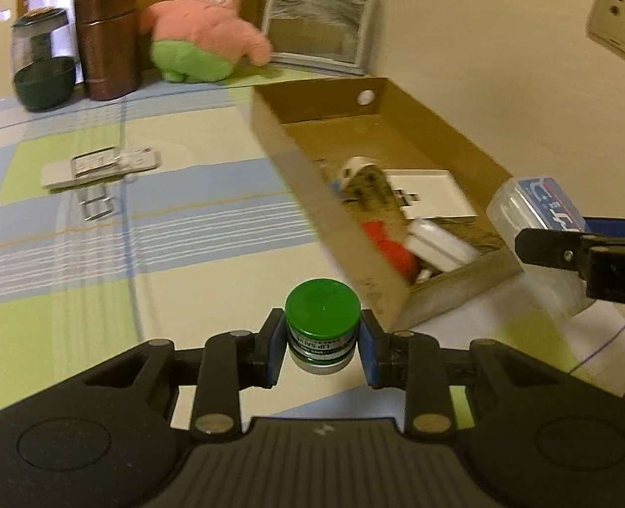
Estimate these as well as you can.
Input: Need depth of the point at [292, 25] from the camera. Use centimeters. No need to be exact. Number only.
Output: 59
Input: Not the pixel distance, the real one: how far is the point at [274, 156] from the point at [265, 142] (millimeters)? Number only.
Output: 31
